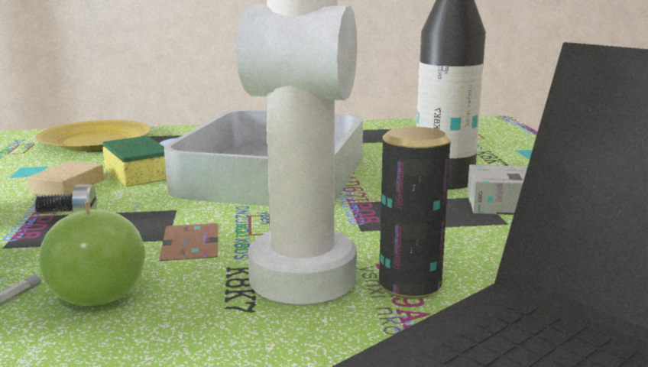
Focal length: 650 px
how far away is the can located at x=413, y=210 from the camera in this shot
50.0 centimetres
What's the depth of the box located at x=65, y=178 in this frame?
77.1 centimetres
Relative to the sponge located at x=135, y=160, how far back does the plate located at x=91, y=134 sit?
24.9 centimetres
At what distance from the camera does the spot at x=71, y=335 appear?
47.8 centimetres
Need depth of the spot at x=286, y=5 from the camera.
46.9 centimetres
